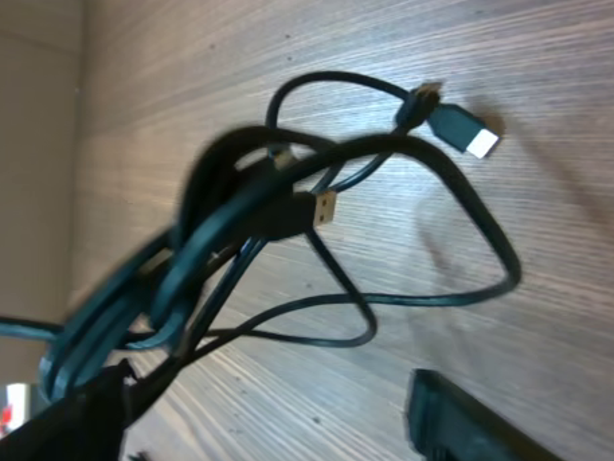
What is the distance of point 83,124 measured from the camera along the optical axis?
0.81 meters

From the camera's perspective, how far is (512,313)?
24.5 cm

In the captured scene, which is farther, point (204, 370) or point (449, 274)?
point (204, 370)

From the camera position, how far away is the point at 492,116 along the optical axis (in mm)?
254

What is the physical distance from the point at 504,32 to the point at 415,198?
105 mm

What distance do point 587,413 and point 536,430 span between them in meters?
0.03

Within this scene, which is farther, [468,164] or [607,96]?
[468,164]

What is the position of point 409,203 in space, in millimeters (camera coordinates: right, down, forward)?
(66, -18, 292)

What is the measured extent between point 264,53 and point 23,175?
632mm

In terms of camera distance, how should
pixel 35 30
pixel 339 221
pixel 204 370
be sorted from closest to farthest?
pixel 339 221, pixel 204 370, pixel 35 30

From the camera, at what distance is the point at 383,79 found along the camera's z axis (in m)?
0.31

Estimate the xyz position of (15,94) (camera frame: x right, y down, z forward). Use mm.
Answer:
(-540, -252, 763)

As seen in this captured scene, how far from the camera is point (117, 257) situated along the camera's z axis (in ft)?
2.21

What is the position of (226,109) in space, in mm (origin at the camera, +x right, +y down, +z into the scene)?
(-85, -127, 451)

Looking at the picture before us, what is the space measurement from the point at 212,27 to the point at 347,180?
27.2cm

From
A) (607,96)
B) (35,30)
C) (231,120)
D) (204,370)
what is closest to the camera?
(607,96)

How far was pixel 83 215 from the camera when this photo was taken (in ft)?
2.62

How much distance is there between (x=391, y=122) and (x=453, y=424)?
25.2 cm

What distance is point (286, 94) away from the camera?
14.99 inches

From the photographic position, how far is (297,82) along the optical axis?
369mm

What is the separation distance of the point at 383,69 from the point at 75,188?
29.39 inches

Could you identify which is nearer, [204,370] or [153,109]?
[204,370]

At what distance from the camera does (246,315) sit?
0.42 m
